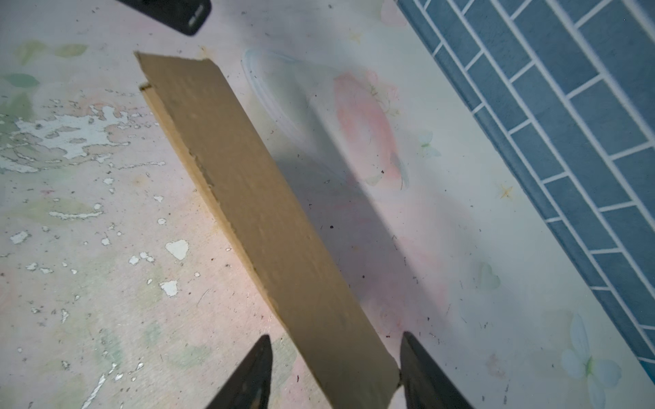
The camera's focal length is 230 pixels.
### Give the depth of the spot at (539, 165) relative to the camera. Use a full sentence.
The spot at (539, 165) lies at roughly 37 cm from the camera.

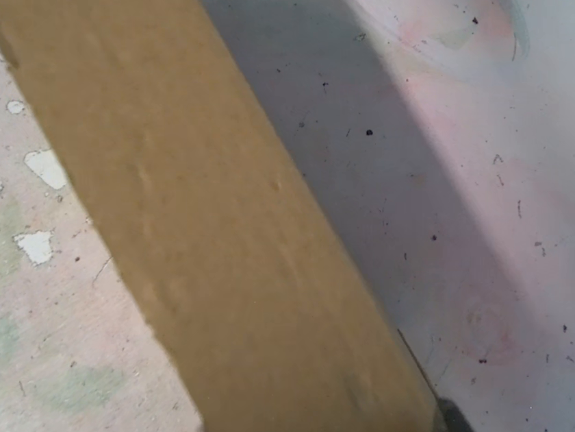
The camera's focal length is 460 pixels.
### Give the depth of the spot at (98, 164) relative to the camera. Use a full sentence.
The spot at (98, 164) lies at roughly 9 cm from the camera.

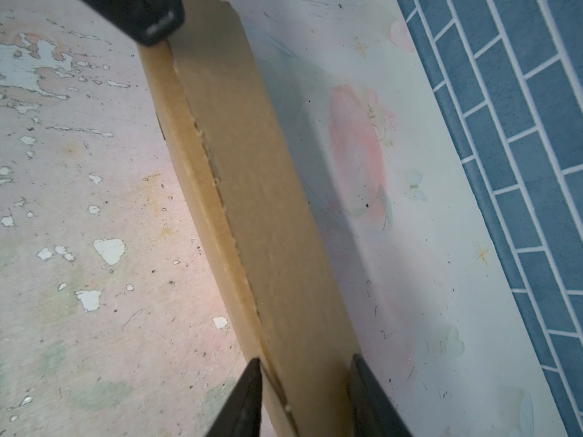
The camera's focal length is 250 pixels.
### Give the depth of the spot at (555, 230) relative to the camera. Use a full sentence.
The spot at (555, 230) lies at roughly 32 cm from the camera.

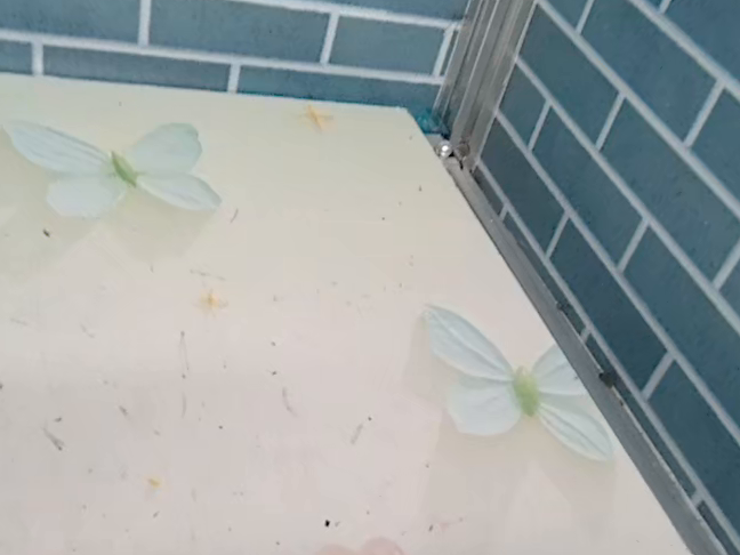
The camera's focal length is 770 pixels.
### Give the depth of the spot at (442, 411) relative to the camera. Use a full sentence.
The spot at (442, 411) lies at roughly 36 cm from the camera.

